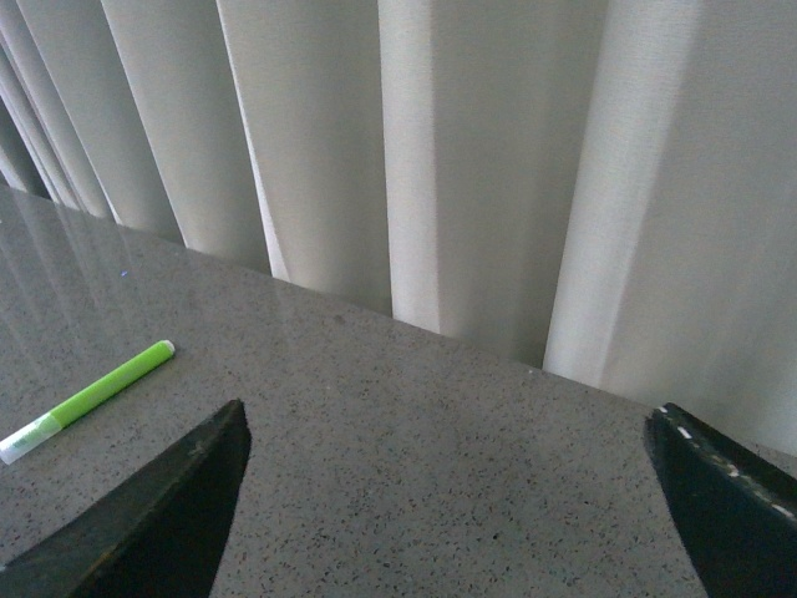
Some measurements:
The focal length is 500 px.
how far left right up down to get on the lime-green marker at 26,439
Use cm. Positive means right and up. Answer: [-26.7, -18.1]
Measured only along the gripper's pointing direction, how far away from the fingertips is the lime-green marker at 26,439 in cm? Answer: 17.1
